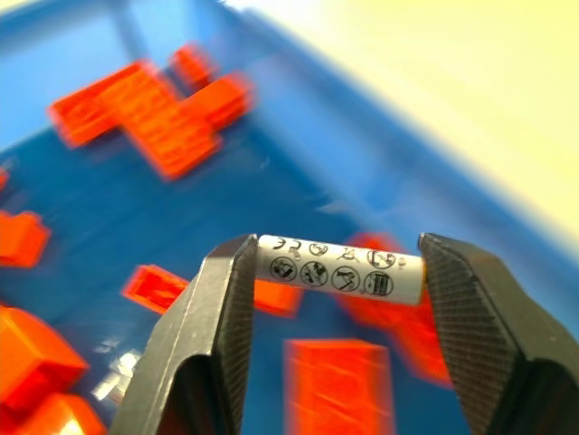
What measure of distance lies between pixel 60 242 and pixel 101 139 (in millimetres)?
70

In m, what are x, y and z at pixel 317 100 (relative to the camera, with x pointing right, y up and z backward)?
(0.020, 0.071, -0.216)

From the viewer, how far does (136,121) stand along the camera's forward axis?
8.41 inches

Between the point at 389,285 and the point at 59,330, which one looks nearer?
the point at 389,285

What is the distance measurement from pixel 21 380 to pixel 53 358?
0.012m

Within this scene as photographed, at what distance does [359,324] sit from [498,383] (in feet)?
0.304

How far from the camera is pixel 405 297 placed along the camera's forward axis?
0.319 ft

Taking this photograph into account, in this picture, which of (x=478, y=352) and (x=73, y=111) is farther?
(x=73, y=111)

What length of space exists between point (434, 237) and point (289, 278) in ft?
0.133

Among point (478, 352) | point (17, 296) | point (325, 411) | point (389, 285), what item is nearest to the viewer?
point (478, 352)

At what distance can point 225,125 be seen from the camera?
220 millimetres

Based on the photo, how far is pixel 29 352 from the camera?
0.139 metres

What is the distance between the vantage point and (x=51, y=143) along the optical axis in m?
0.219

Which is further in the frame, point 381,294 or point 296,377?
point 296,377

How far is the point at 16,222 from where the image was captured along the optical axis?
18.7 cm

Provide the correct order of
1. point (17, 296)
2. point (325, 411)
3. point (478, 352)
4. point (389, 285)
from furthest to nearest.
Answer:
point (17, 296) → point (325, 411) → point (389, 285) → point (478, 352)

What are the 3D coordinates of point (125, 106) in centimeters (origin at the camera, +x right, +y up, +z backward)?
(-9.8, 6.8, -21.7)

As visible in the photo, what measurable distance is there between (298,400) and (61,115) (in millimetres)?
206

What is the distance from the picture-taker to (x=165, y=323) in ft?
0.212

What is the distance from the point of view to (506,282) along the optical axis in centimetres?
6.8

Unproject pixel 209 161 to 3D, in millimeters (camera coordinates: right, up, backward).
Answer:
(-44, 32, -210)

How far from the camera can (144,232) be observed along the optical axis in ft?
0.626

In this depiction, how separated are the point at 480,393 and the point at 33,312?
18.8 cm
